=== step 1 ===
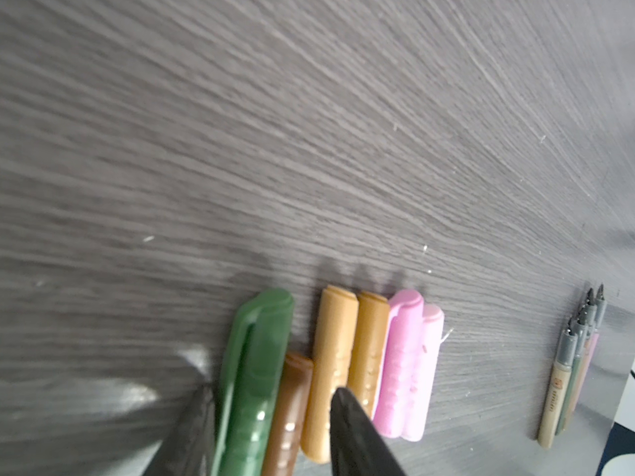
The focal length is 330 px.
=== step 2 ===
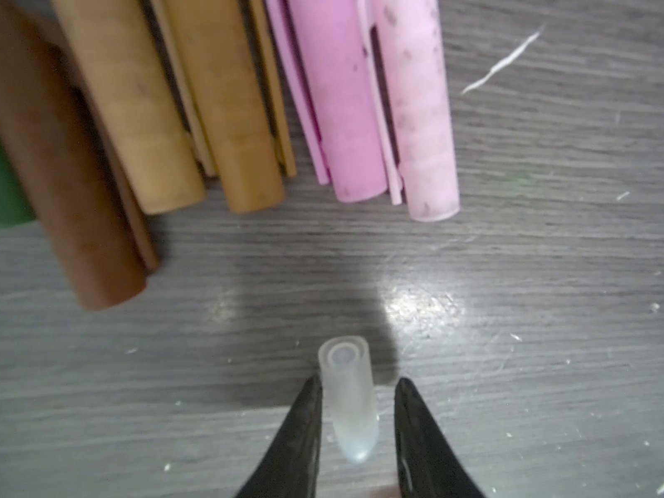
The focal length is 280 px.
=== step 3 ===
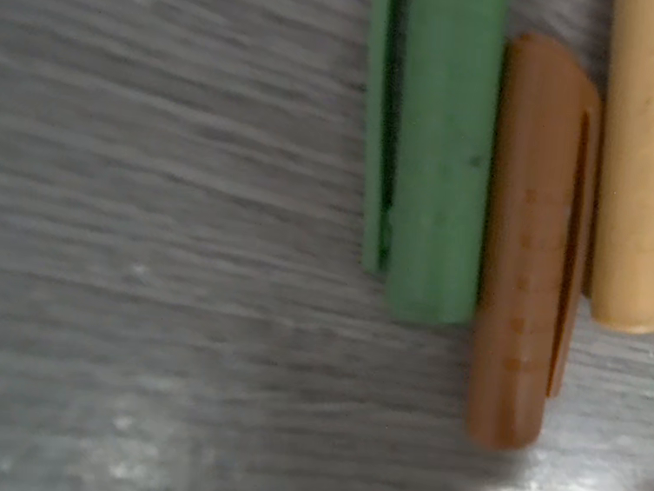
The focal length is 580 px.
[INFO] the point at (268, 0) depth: 3 inches
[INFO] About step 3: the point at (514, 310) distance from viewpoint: 3 inches
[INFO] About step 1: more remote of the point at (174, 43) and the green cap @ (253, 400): The green cap @ (253, 400)
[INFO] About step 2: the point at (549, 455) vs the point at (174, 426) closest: The point at (174, 426)
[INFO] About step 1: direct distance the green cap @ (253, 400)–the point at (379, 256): 3 inches
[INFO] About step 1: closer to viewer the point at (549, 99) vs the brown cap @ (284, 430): The brown cap @ (284, 430)
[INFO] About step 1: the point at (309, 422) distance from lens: 5 inches
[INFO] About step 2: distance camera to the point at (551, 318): 4 inches
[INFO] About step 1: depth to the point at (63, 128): 2 inches
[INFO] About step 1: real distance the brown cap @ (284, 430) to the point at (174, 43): 4 inches
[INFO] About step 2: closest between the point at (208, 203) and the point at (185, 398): The point at (208, 203)
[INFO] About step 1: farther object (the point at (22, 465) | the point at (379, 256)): The point at (379, 256)
